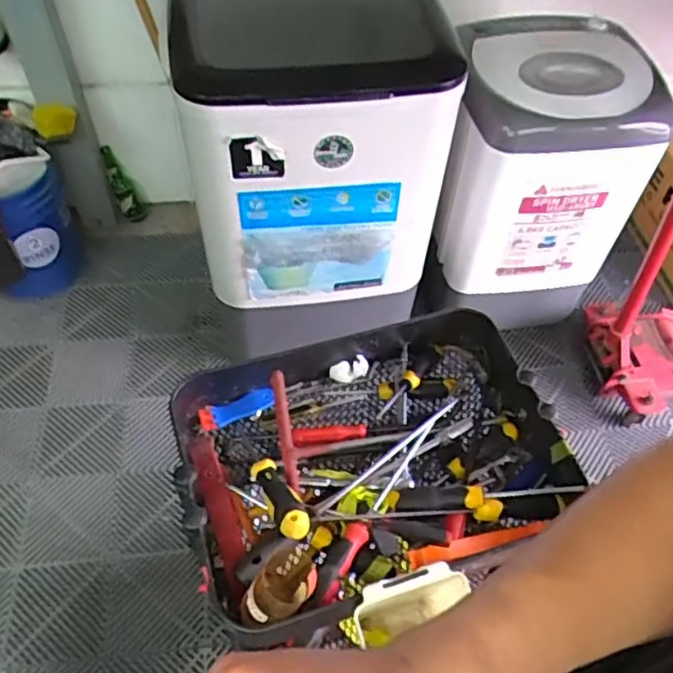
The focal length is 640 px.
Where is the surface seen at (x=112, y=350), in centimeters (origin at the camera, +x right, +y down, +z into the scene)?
(-59.6, 3.6, 169.3)

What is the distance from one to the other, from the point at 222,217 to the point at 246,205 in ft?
0.238

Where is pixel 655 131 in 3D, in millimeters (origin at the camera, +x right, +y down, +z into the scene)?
(615, -395, 1226)

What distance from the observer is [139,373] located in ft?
5.449

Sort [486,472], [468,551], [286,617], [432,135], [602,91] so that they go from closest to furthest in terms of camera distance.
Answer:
[286,617], [468,551], [486,472], [432,135], [602,91]

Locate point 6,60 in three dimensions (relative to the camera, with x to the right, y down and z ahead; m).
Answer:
(-0.793, -0.663, 1.526)

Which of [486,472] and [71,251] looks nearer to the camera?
[486,472]

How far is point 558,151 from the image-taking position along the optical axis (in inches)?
47.64

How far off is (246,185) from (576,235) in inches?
30.43

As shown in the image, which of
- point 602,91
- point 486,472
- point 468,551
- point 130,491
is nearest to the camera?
point 468,551

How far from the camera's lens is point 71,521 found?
4.652ft

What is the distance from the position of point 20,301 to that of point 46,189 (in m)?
0.299

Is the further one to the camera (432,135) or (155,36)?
(155,36)

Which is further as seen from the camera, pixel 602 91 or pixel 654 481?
pixel 602 91

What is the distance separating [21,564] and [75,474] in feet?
0.713

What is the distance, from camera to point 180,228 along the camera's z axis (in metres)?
1.937

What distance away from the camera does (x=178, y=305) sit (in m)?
1.781

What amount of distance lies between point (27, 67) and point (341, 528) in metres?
1.426

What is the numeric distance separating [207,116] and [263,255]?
33.2 cm

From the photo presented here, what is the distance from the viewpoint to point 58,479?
4.846ft

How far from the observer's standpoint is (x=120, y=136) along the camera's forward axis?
1.813 metres

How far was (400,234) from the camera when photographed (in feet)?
4.278

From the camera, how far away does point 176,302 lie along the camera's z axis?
1784 mm
